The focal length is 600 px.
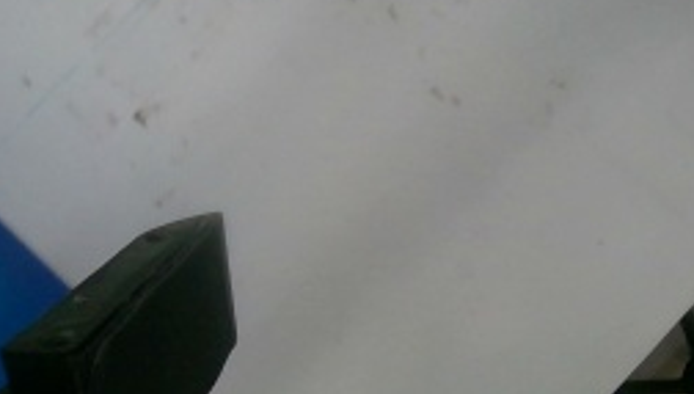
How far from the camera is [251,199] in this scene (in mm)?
295

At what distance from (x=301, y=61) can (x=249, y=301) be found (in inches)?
4.66

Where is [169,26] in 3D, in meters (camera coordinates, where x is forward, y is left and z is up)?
(0.303, 0.085, 0.083)

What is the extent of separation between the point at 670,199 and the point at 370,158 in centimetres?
14.8

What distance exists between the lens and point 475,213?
28.3 centimetres

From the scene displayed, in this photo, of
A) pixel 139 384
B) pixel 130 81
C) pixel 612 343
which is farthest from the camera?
pixel 130 81

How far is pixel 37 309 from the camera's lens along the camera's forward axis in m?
0.261

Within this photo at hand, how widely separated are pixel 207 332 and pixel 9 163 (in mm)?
259

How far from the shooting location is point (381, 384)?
0.931ft

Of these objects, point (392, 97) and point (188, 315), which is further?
point (392, 97)

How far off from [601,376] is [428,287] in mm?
94

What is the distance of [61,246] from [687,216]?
0.302 meters

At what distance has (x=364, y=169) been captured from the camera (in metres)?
0.290

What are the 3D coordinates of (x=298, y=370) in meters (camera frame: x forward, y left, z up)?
(0.288, 0.022, -0.083)

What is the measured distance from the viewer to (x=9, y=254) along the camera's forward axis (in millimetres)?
285

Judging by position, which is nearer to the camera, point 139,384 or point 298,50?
point 139,384

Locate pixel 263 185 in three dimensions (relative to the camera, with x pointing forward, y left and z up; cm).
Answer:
(29.5, 3.9, 0.5)

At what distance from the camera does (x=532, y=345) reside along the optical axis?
0.908 feet

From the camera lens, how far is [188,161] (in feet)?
0.981

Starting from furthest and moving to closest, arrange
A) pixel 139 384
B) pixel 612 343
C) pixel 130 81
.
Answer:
pixel 130 81 > pixel 612 343 > pixel 139 384

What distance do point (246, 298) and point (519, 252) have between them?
133 millimetres

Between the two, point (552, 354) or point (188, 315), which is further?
point (552, 354)

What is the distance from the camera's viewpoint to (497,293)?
11.02 inches
